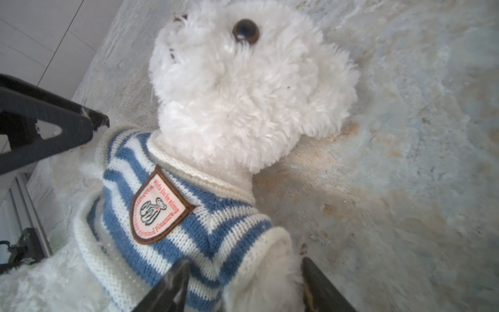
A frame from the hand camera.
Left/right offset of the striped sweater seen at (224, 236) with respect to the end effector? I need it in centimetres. Left: 0.7 centimetres
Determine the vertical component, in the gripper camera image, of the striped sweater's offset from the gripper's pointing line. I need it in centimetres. Up: 1.7 centimetres
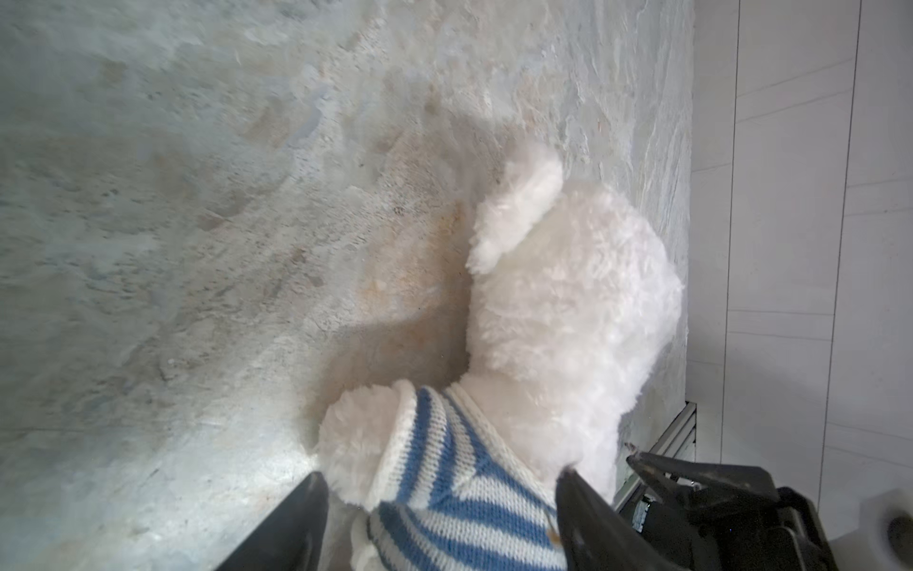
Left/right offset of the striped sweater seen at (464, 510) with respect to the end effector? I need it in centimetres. Right: 1.1 centimetres
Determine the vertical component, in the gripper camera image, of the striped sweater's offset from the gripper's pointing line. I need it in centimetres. Down: 3.9 centimetres
